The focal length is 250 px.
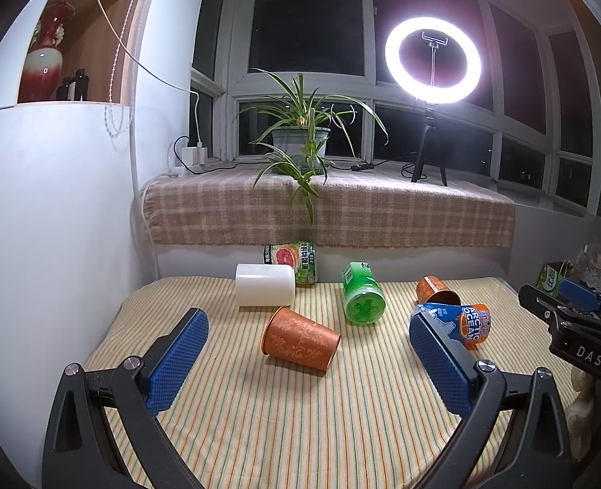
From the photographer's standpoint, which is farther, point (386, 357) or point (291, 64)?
point (291, 64)

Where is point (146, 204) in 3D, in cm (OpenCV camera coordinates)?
(-34.7, -8.8, 46.5)

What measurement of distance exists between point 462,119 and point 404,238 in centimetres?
113.1

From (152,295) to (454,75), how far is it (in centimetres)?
86.6

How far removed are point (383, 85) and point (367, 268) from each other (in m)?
1.048

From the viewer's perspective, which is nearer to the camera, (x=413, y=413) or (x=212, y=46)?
(x=413, y=413)

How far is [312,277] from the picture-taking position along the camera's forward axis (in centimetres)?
45.4

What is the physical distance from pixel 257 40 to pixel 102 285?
4.129 feet

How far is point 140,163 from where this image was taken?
0.453m

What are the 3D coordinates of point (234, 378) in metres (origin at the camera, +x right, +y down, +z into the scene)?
(-0.084, 0.170, 0.268)

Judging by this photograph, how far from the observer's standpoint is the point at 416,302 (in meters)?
0.419

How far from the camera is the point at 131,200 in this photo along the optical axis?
450 mm

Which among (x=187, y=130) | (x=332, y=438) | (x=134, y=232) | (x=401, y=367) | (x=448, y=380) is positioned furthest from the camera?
(x=187, y=130)

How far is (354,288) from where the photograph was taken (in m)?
0.370

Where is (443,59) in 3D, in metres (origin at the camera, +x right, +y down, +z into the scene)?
(0.366, -0.477, 0.413)

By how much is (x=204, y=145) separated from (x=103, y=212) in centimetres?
75.1

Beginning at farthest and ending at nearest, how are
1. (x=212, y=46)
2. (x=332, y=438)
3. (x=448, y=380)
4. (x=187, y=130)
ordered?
(x=212, y=46) → (x=187, y=130) → (x=332, y=438) → (x=448, y=380)

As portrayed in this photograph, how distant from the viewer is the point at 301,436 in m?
0.199

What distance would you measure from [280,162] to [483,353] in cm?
45.9

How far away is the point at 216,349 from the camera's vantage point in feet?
1.024

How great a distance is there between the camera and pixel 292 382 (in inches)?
10.65

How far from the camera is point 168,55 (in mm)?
447

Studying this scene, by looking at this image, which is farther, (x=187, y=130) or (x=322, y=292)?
(x=187, y=130)
